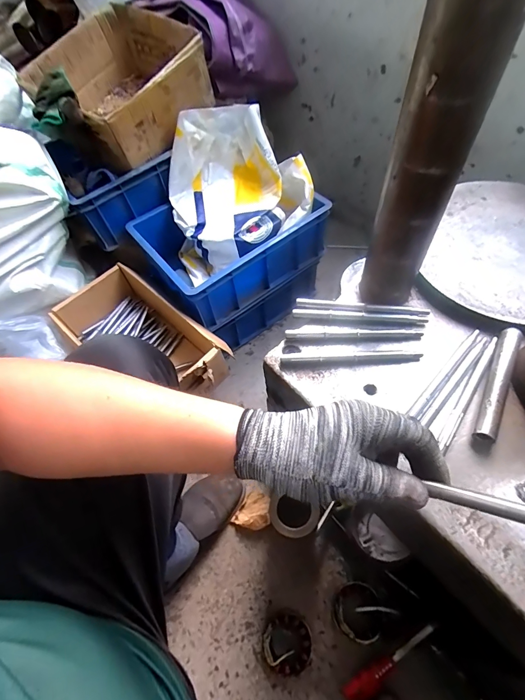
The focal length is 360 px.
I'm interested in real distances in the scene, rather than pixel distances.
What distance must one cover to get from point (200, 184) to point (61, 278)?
38.7 centimetres

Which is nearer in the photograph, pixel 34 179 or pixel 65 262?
pixel 34 179

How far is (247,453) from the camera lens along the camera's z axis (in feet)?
0.87

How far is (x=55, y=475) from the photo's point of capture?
12.42 inches

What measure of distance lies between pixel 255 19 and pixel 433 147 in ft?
2.62

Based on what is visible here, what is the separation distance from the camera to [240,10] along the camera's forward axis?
0.78m

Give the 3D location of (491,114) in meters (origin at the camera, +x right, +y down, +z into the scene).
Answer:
(0.486, -0.499, 0.755)

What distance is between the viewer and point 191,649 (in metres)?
0.64

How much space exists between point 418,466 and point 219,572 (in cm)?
58.7

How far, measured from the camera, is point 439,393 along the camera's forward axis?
38.4 cm

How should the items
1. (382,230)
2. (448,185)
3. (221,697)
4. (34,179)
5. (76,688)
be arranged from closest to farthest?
(76,688) < (448,185) < (382,230) < (221,697) < (34,179)

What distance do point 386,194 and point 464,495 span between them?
10.76 inches

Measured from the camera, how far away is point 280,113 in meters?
1.13

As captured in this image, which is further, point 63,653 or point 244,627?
point 244,627

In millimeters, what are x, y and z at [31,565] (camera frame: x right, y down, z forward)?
(-227, 212, 351)

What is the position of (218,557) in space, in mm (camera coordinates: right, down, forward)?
(-88, 413, 710)

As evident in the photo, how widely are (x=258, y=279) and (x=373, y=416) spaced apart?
1.977 ft

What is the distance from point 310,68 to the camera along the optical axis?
99.5 cm

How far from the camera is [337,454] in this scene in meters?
0.25

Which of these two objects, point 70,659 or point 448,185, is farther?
point 448,185

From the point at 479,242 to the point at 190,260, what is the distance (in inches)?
24.09

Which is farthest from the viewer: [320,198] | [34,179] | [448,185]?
[320,198]

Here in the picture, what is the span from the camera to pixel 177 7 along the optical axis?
0.81 metres
